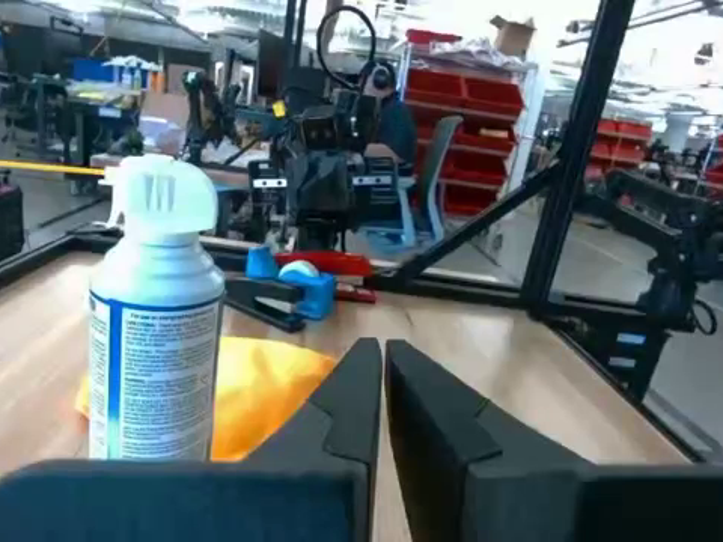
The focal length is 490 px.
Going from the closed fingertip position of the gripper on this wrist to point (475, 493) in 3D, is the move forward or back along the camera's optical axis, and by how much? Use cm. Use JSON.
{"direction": "back", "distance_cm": 5.2}

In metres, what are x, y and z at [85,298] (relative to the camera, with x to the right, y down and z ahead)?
(-0.339, 0.034, 0.579)

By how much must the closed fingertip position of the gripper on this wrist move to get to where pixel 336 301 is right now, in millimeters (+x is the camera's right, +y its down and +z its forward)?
(-41, 25, 596)

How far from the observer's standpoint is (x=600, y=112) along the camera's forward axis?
2.337 ft

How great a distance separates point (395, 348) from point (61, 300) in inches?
23.39

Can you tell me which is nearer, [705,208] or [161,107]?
[705,208]

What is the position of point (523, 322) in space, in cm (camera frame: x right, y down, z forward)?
(24.3, 7.8, 74.8)

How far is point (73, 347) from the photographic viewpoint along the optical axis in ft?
1.54

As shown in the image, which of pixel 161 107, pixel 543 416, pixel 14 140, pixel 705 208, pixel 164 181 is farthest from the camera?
pixel 14 140

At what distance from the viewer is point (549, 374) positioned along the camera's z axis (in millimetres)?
591

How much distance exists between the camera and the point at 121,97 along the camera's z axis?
409.0 centimetres

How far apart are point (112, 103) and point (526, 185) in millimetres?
4315

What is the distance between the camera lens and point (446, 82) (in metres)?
3.85

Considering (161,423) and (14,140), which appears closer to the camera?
(161,423)

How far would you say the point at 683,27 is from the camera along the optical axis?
4753 mm

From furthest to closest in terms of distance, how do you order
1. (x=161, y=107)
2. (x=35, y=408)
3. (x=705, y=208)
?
(x=161, y=107) > (x=705, y=208) > (x=35, y=408)

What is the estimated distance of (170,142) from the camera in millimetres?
2344

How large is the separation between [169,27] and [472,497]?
5098 mm

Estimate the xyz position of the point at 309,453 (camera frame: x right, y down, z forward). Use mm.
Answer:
(-6, 22, 58)

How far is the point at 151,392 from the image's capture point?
244mm

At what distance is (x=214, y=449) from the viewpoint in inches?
13.59

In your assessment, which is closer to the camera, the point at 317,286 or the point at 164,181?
the point at 164,181

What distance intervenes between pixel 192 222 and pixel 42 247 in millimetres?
568

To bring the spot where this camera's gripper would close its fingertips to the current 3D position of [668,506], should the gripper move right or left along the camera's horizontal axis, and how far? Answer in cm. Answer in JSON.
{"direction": "right", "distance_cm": 1.9}

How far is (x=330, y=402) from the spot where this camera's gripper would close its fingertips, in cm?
3.8

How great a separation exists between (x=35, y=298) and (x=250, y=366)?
0.32 metres

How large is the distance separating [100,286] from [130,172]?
0.190 ft
